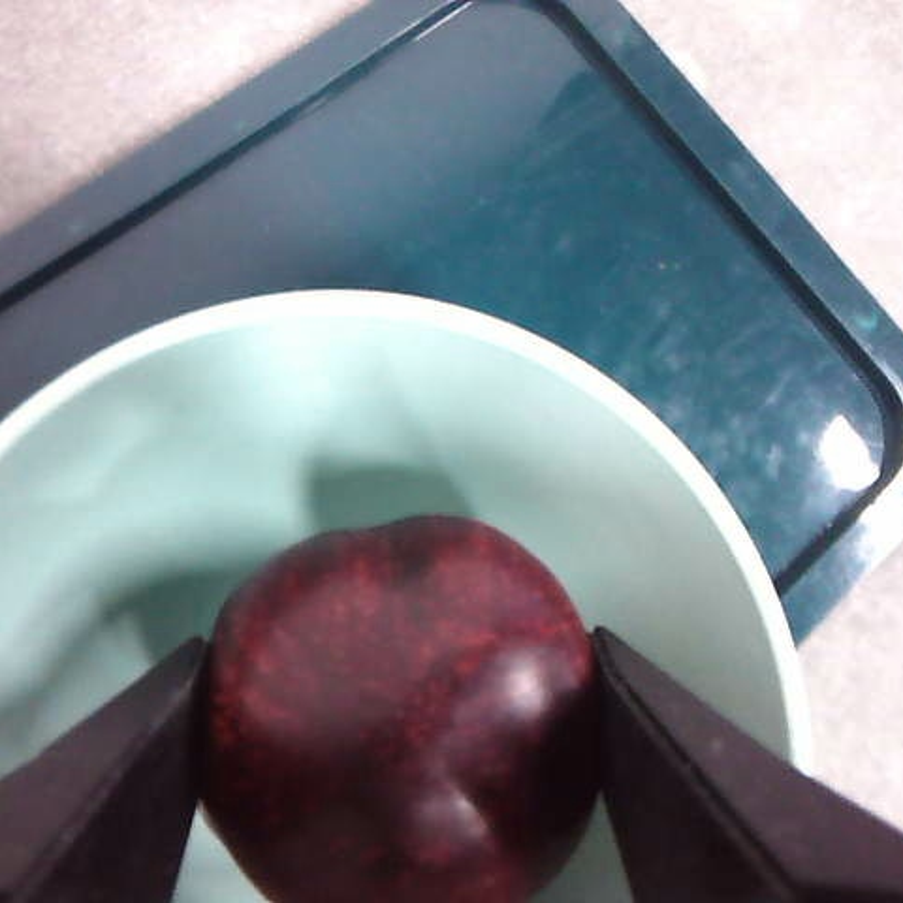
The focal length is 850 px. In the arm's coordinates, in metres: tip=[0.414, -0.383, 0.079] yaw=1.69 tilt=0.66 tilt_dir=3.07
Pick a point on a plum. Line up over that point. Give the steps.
Plum: pixel (399, 706)
Where the gripper would land: (410, 657)
Gap right in the picture: about -0.006 m
Gap up in the picture: about -0.006 m
Picture right, in the arm's axes = (cos(yaw), sin(yaw)) = (cos(1.69), sin(1.69)) = (-0.119, 0.993)
Picture up, in the arm's axes = (-sin(yaw), cos(yaw)) = (-0.993, -0.119)
Move = gap right * picture right + gap up * picture up = -0.006 * (-0.119, 0.993) + (-0.006) * (-0.993, -0.119) = (0.007, -0.005) m
Target = tip + move = (0.414, -0.383) + (0.007, -0.005) = (0.421, -0.388) m
Length of the move = sqrt(0.007^2 + (-0.005)^2) = 0.009 m
Lined up before the move (within 0.02 m)? 0.009 < 0.02, so yes
